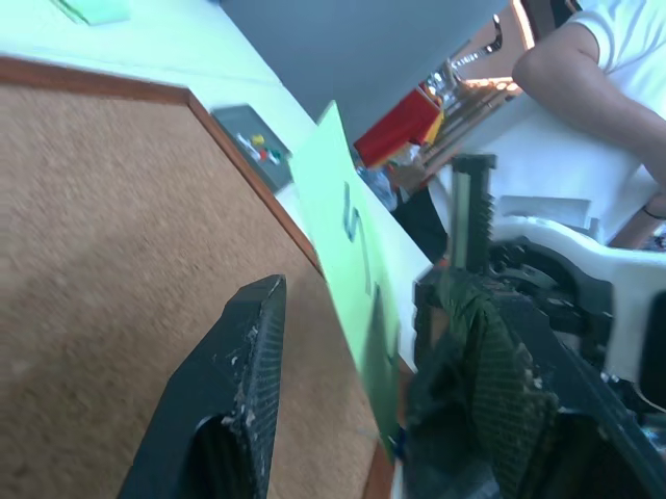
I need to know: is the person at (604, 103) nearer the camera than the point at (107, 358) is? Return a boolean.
false
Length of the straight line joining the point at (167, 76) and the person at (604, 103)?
616 mm
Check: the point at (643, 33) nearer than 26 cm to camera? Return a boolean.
false
